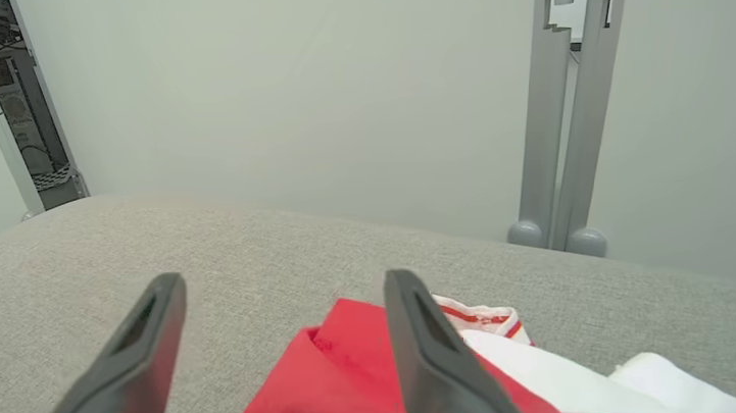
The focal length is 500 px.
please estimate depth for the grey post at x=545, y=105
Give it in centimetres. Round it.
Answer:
~62 centimeters.
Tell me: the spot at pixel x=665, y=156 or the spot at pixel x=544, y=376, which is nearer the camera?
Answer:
The spot at pixel x=544, y=376.
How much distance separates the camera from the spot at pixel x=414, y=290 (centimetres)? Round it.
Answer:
~10 centimeters.
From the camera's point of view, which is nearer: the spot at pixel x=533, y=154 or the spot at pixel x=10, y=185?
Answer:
The spot at pixel x=533, y=154.
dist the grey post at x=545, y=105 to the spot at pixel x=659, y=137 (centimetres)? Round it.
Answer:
~11 centimeters.
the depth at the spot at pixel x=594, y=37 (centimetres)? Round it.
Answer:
~57 centimeters.
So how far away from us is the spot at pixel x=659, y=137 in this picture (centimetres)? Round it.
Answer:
~58 centimeters.
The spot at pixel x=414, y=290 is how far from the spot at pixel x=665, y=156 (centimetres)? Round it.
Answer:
~57 centimeters.
